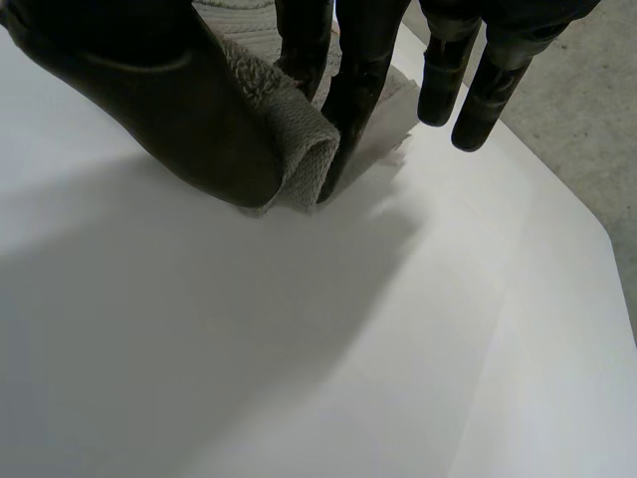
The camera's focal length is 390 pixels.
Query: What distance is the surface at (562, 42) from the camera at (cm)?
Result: 49.5 cm
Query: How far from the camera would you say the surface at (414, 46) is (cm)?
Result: 54.7 cm
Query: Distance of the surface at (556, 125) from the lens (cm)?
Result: 52.9 cm
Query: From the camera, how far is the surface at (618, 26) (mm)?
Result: 464 mm
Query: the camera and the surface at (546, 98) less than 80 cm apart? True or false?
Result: true
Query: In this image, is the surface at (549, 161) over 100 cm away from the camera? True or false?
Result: false
